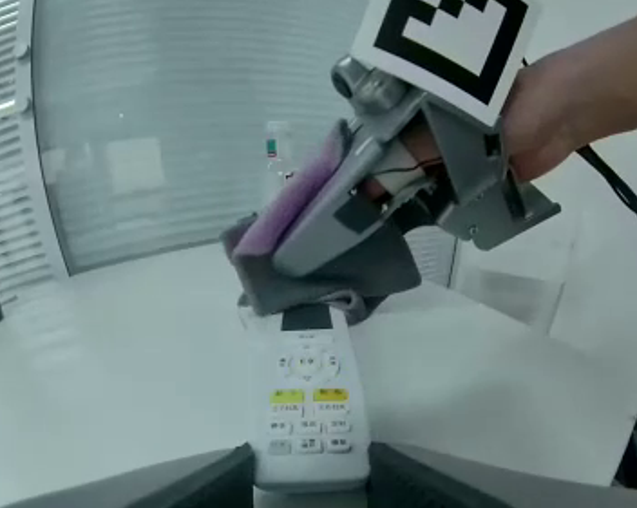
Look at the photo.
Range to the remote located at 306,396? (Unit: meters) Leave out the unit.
0.098
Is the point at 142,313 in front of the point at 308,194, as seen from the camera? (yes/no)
no
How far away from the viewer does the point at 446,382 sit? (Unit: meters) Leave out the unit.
0.151
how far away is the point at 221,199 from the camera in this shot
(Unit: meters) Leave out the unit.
0.545
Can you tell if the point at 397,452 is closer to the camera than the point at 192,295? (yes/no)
yes
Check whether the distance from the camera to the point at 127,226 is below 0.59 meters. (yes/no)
yes
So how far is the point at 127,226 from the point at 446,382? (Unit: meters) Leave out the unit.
0.557
